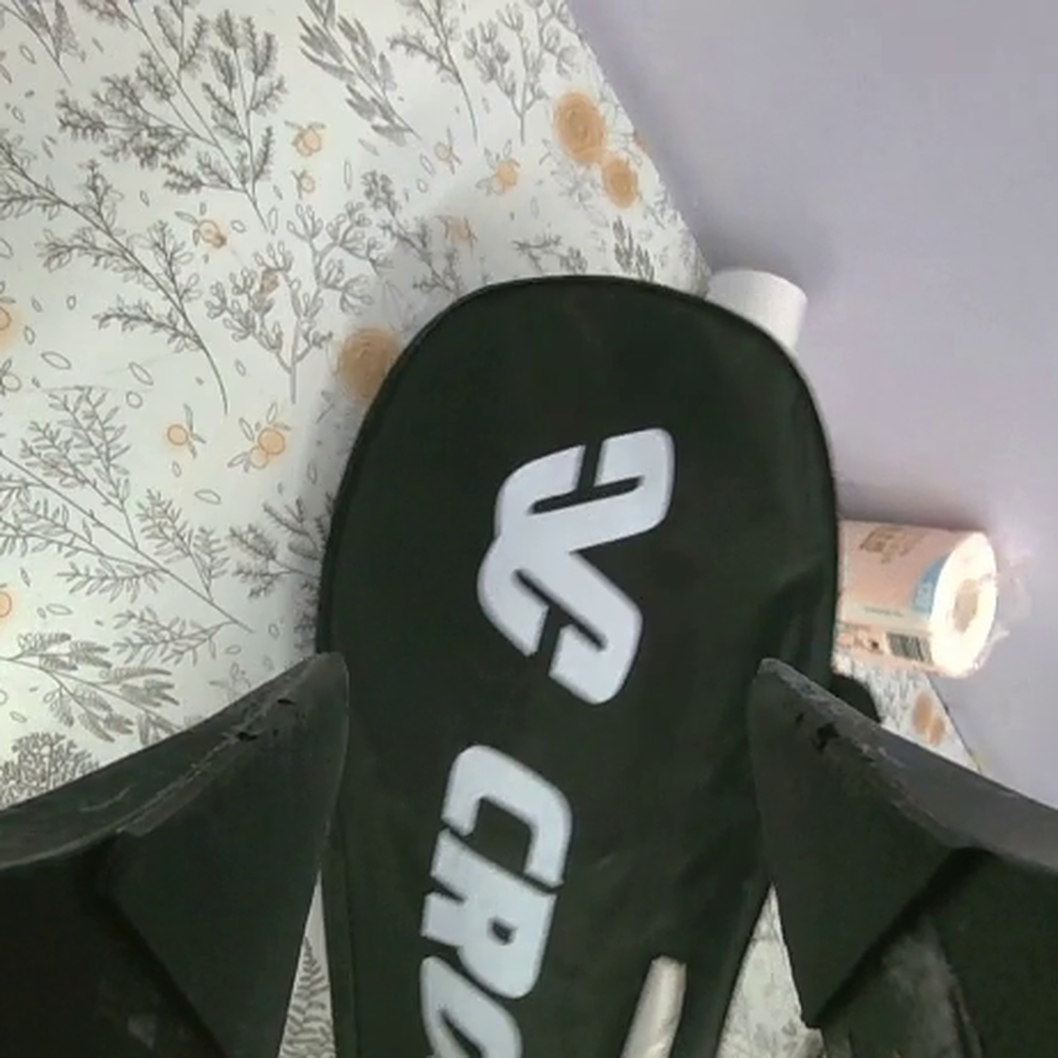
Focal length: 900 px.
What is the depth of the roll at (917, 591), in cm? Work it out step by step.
True size ~ 10.1 cm
Edge pixels: (913, 666), (922, 529)
Size in pixels = sqrt((922 - 913)**2 + (666 - 529)**2) = 137 px
Depth = focal length * true size / size in pixels = 900 * 10.1 / 137 = 66.4 cm
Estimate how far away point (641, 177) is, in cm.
55.4
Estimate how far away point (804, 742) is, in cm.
11.5
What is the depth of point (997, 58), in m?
0.410
